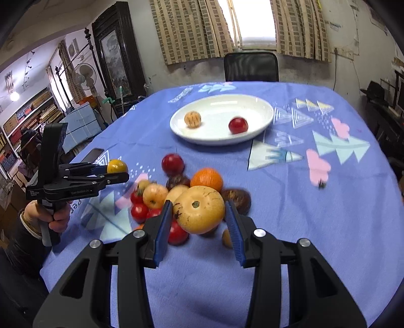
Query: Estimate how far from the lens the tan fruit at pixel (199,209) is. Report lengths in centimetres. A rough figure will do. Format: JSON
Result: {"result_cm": 12}
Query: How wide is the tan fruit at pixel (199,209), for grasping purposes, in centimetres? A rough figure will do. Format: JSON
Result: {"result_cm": 4}
